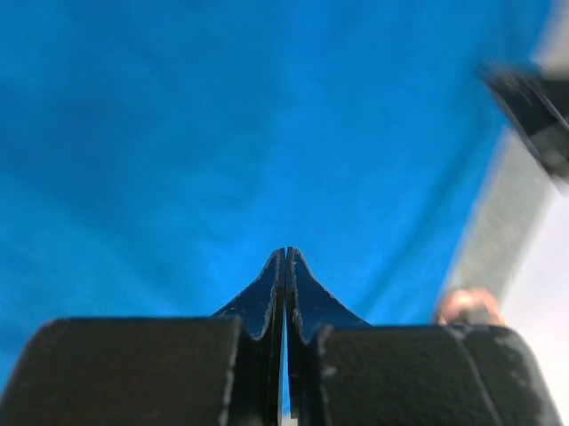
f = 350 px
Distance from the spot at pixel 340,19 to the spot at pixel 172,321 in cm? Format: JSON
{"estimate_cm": 21.6}
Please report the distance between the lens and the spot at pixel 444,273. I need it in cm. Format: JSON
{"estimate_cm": 43.9}
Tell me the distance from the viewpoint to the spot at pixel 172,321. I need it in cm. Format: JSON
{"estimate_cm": 3.4}
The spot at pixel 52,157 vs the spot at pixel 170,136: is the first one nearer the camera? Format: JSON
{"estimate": true}
